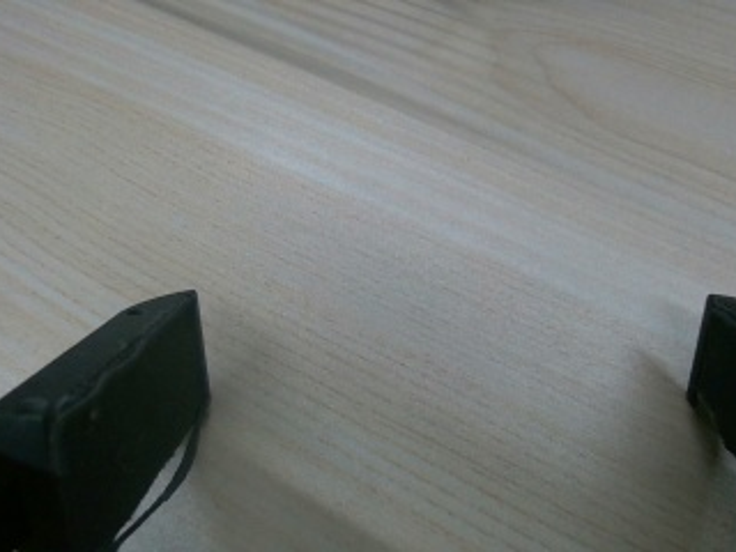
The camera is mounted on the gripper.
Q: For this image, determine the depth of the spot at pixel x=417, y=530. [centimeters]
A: Roughly 8.6 centimeters.
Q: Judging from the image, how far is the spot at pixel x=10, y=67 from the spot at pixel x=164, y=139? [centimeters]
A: Roughly 5.6 centimeters.
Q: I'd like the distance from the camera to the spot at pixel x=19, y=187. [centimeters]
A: Roughly 12.6 centimeters.
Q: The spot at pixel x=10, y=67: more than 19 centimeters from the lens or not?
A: No.
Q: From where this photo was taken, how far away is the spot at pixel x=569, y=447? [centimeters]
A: Roughly 9.0 centimeters.
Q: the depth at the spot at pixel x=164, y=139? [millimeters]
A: Roughly 131 millimeters.
